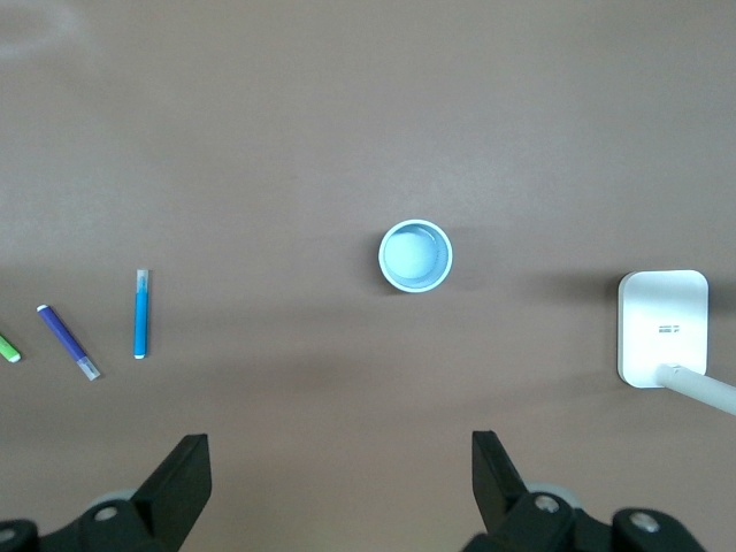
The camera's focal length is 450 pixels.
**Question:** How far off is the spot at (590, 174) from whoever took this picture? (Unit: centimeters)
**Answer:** roughly 63.0 centimeters

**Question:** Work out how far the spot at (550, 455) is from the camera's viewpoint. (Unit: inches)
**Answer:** roughly 26.3 inches

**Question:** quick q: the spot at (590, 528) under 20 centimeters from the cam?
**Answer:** yes

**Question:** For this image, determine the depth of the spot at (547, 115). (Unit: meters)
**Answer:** roughly 0.624 meters

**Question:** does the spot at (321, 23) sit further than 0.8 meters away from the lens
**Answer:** no

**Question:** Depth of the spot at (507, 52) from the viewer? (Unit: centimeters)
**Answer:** roughly 61.7 centimeters

